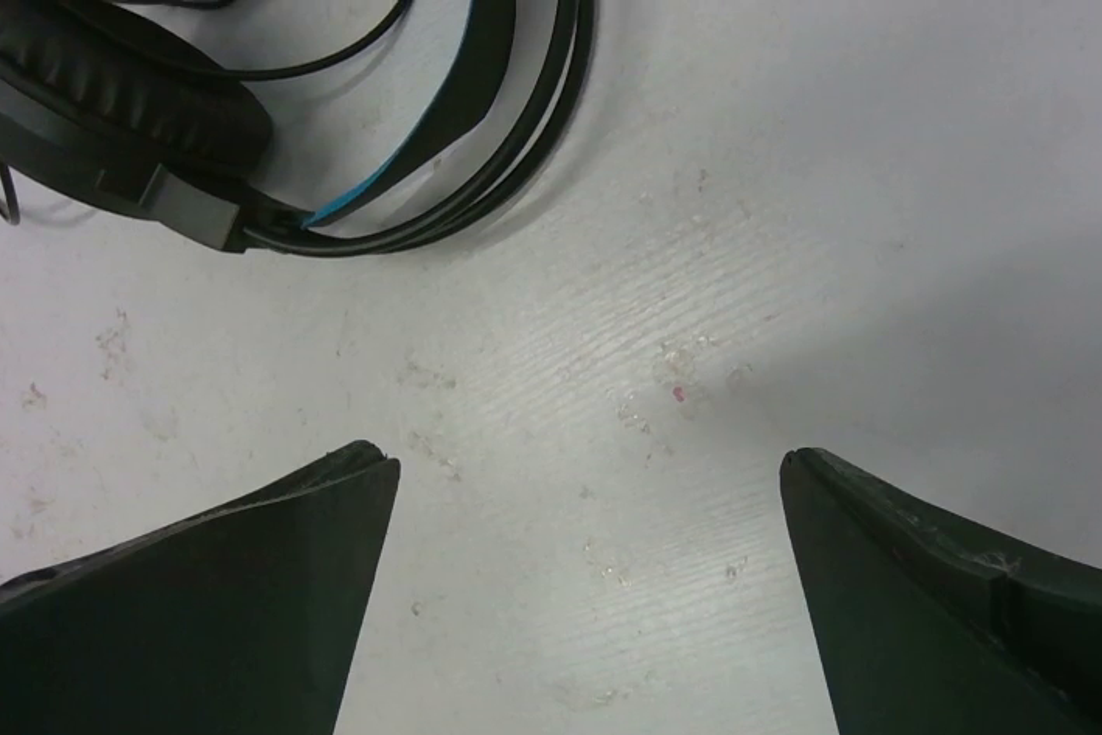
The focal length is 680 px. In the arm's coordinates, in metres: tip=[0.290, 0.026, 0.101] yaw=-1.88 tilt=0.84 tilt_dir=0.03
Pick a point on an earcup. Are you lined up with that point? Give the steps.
Earcup: at (56, 45)
Where the gripper would land if lowered straight down: (682, 399)
Offset right in the picture: about -0.181 m
Offset up in the picture: about 0.114 m
Picture right, in the arm's axes = (cos(yaw), sin(yaw)) = (cos(-1.88), sin(-1.88)) = (-0.304, -0.953)
Picture up, in the arm's axes = (-sin(yaw), cos(yaw)) = (0.953, -0.304)
Move = offset right * picture right + offset up * picture up = -0.181 * (-0.304, -0.953) + 0.114 * (0.953, -0.304) = (0.164, 0.138) m
New position = tip + move = (0.290, 0.026) + (0.164, 0.138) = (0.454, 0.164) m
Distance to move = sqrt(0.164^2 + 0.138^2) = 0.214 m
Lined up (within 0.02 m)? 0.214 >= 0.02, so no
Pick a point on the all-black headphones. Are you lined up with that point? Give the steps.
All-black headphones: at (97, 104)
Where the gripper would land if lowered straight down: (682, 399)
Offset right in the picture: about -0.173 m
Offset up in the picture: about 0.097 m
Picture right, in the arm's axes = (cos(yaw), sin(yaw)) = (cos(-1.88), sin(-1.88)) = (-0.304, -0.953)
Picture up, in the arm's axes = (-sin(yaw), cos(yaw)) = (0.953, -0.304)
Move = offset right * picture right + offset up * picture up = -0.173 * (-0.304, -0.953) + 0.097 * (0.953, -0.304) = (0.145, 0.135) m
New position = tip + move = (0.290, 0.026) + (0.145, 0.135) = (0.435, 0.161) m
Distance to move = sqrt(0.145^2 + 0.135^2) = 0.198 m
Lined up (within 0.02 m)? 0.198 >= 0.02, so no
